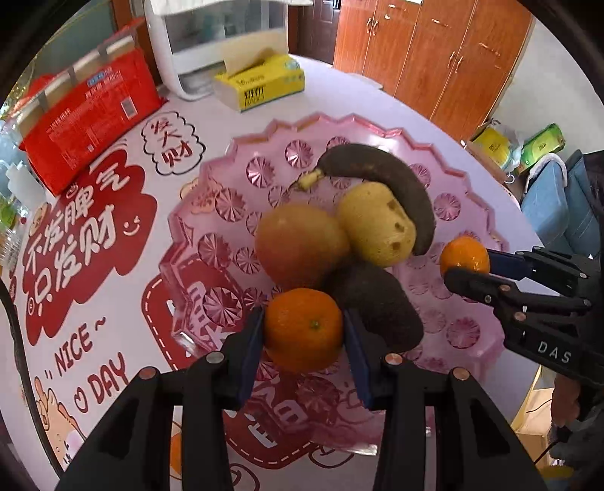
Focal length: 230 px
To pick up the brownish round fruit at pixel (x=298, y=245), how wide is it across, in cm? 5.8 centimetres
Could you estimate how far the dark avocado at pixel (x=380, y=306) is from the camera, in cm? 14.1 centimetres
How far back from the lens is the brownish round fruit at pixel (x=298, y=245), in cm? 14.2 centimetres
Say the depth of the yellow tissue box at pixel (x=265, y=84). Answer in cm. 28.7 centimetres
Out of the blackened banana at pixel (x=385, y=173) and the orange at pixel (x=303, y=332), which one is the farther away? the blackened banana
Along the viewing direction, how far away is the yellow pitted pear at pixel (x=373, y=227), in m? 0.160 metres
